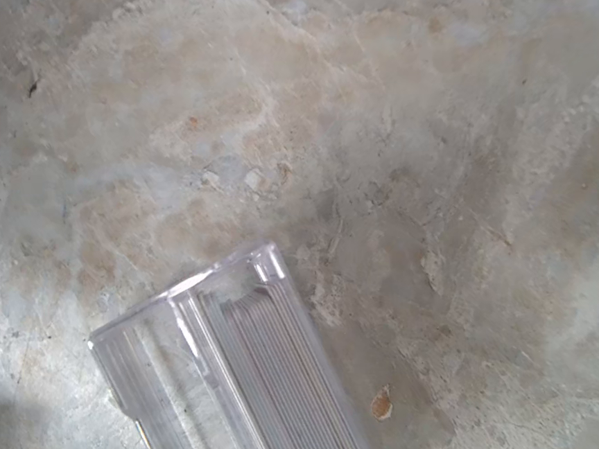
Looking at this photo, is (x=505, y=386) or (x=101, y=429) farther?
(x=101, y=429)

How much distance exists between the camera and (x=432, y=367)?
177 mm

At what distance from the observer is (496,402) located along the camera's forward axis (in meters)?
0.17

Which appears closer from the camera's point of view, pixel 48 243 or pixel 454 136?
pixel 454 136

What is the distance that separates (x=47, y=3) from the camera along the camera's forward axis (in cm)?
19.2

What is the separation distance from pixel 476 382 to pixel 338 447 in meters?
0.06

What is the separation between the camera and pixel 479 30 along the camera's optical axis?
0.17 m

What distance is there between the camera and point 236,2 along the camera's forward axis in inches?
7.08

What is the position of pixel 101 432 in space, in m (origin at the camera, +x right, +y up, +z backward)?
(-0.080, -0.079, -0.200)

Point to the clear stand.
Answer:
[206, 421]

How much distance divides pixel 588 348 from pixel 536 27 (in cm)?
11.2

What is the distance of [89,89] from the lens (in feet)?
0.63

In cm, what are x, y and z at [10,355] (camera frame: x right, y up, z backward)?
(-11.9, -5.1, -20.5)

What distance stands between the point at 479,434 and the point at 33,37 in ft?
0.75

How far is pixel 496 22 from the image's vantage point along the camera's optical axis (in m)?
0.17

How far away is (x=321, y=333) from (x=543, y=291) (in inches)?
3.35

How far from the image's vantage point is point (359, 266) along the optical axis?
0.18 metres
